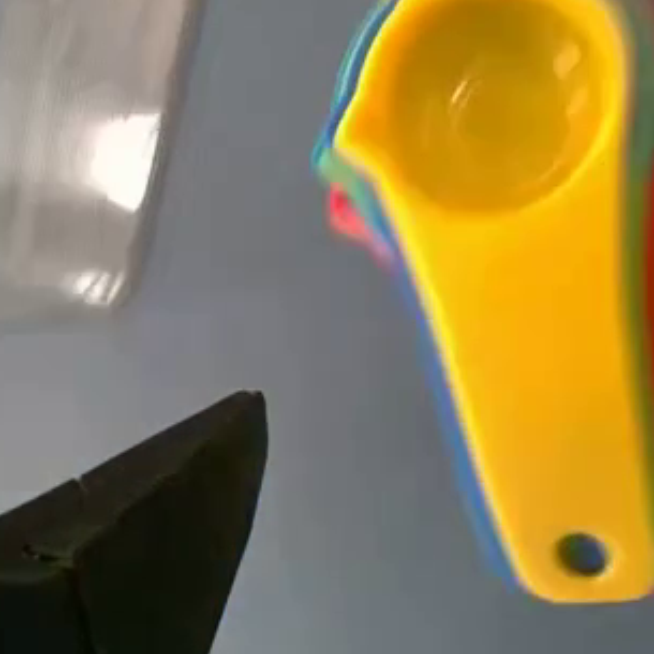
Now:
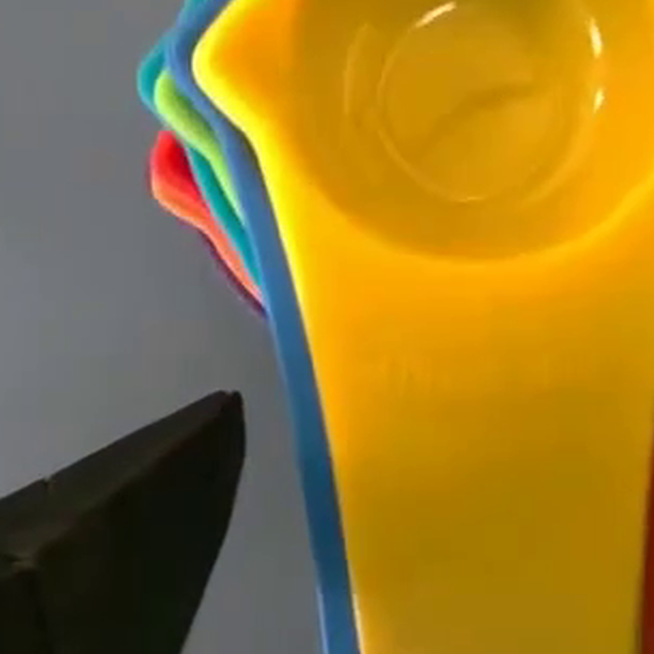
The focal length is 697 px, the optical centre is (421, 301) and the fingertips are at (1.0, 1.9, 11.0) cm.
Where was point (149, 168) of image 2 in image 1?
[328, 212]
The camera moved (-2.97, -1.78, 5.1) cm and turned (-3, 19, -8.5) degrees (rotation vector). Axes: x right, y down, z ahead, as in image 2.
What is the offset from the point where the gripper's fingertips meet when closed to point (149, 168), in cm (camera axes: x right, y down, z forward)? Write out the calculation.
In image 1: (328, 212)
Lens distortion: too large to triangulate
Depth by eye: about 15.6 cm
Right of the camera = (x - centre x) * depth / focal length = (149 - 421) * 15.6 / 697 = -6.1 cm
Down from the camera = (y - centre y) * depth / focal length = (168 - 301) * 15.6 / 697 = -3.0 cm
Offset = (right, down, depth) - fingertips = (-6.1, -3.0, 15.6) - (1.0, 1.9, 11.0) = (-7.1, -4.9, 4.6) cm
Would closing now pinch that exact spot? no
